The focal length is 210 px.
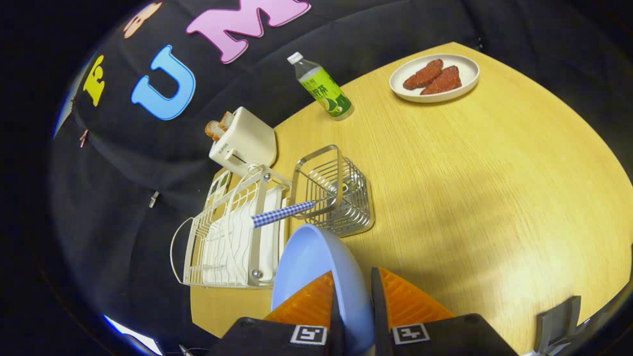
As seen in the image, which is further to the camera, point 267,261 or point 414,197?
point 267,261

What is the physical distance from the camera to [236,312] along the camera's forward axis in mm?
356

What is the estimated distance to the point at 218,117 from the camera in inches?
28.64

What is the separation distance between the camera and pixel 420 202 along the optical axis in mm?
245

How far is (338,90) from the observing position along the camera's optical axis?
0.43 metres

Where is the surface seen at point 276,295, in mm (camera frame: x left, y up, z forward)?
(53, -149, 203)

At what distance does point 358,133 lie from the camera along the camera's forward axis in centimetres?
41.1

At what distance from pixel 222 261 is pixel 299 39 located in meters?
0.77

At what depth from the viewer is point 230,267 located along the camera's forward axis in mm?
429

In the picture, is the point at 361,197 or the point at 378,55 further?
the point at 378,55

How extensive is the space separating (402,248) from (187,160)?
3.207 feet

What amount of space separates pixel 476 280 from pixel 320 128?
0.48 m

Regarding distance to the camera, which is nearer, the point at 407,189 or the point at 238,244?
the point at 407,189

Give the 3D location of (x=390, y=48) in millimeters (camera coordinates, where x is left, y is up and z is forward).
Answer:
(-220, 518, 560)

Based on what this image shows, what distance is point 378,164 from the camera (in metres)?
0.33

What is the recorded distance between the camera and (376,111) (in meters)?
0.42

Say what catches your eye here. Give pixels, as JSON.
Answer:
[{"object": "blue plate", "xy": [316, 269]}]

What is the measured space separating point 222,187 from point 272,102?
1.247ft
